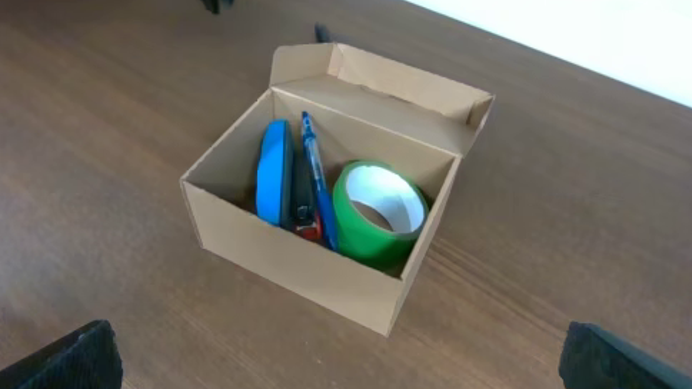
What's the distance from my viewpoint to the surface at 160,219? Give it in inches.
18.2 in, roughly.
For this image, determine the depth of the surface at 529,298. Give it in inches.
About 16.8 in.
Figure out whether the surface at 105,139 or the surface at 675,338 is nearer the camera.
The surface at 675,338 sits closer.
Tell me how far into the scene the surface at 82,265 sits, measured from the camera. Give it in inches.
Roughly 16.8 in.
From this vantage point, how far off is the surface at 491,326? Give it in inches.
About 16.1 in from the camera.
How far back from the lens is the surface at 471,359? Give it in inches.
I'd say 15.3 in.
